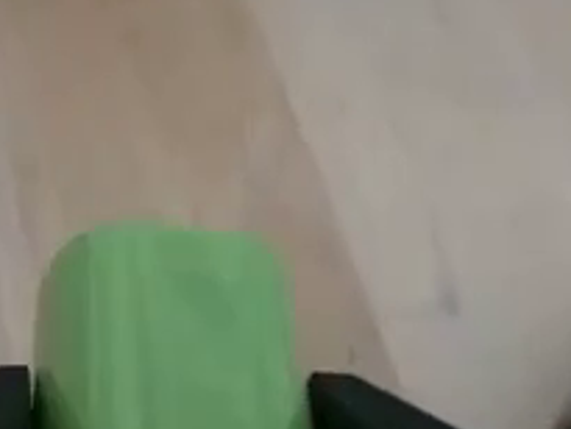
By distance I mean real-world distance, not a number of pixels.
As the crow flies, the point at column 547, row 424 to the point at column 402, row 196 is 39 millimetres.
By my estimate, the point at column 318, row 76 is 158 millimetres from the camera.
Seen from the camera, the point at column 452, row 419 lies at a depth of 126 millimetres.
Of the point at column 530, row 93 and the point at column 408, row 377, the one with the larger depth is the point at column 530, row 93.
